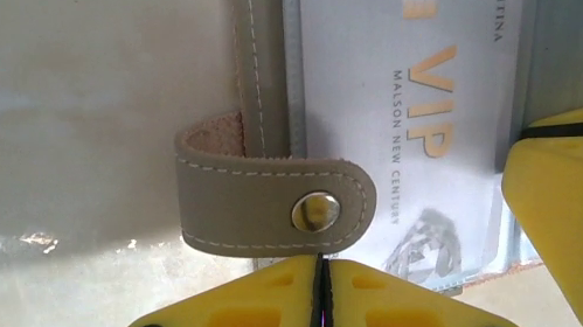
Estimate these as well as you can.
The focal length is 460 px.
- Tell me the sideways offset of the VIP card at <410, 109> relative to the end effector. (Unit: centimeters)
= right 2.0
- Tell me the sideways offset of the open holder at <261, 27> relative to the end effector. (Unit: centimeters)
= left 1.4
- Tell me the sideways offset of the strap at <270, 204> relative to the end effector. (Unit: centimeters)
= left 1.0
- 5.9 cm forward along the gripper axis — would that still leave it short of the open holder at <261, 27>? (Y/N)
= N
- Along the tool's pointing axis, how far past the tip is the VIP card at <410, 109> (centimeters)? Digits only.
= 2.6
